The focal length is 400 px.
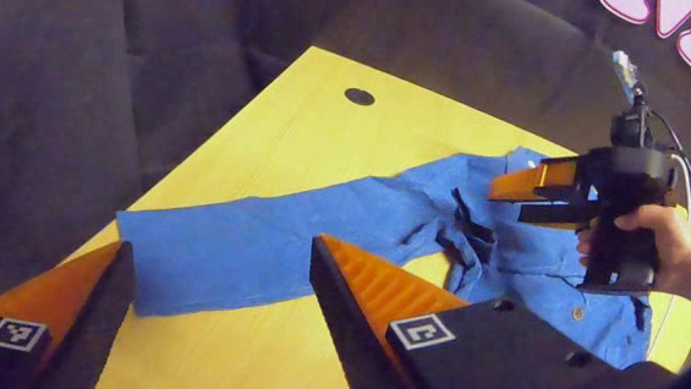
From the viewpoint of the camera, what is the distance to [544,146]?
2.391ft

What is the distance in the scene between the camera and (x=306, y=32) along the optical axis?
2.166 feet

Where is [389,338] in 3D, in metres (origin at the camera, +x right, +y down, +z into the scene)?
(0.013, 0.041, 0.092)

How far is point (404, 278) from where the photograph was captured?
0.411 feet

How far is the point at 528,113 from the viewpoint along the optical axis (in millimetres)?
729

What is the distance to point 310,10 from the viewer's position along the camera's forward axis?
0.624 meters

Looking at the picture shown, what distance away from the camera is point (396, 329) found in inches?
3.61

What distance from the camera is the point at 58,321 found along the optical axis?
76 millimetres

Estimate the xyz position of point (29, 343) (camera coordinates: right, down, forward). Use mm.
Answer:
(-60, 42, 58)

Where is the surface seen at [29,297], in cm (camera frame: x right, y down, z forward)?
(-8.2, 4.0, 8.1)

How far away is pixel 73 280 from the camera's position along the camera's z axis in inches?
3.79

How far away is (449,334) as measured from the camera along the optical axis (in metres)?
0.089
